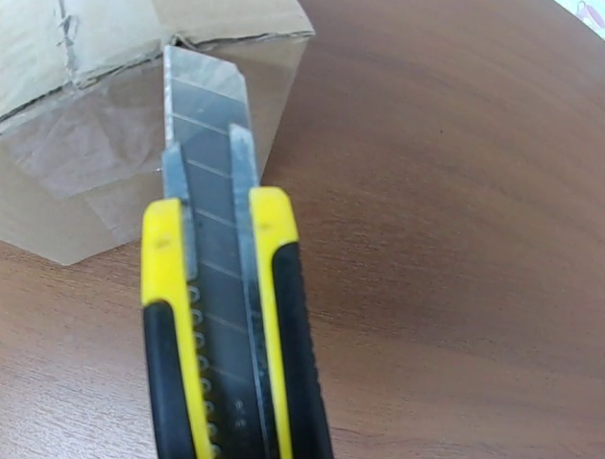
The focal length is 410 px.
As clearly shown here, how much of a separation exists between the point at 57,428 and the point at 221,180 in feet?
0.757

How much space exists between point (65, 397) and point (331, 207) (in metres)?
0.211

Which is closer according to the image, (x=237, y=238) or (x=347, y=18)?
(x=237, y=238)

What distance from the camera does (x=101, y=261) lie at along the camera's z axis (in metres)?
0.228

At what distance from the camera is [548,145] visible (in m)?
0.312

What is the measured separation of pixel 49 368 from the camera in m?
0.208

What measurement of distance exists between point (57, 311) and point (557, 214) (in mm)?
392

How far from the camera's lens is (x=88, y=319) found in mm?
219

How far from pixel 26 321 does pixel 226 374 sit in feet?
0.723

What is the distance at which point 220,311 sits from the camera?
0.232ft

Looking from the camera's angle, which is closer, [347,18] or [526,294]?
[526,294]

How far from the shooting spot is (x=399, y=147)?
0.912ft

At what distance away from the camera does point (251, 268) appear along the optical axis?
0.240 ft

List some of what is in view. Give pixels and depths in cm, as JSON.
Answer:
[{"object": "yellow-and-black utility knife", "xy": [222, 344], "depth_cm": 6.9}]

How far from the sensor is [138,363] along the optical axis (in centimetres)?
21.9

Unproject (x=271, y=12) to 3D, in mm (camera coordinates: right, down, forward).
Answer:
(-7, -60, 99)

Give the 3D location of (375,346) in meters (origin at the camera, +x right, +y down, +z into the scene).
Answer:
(0.047, 0.072, 0.245)

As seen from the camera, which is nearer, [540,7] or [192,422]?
[192,422]
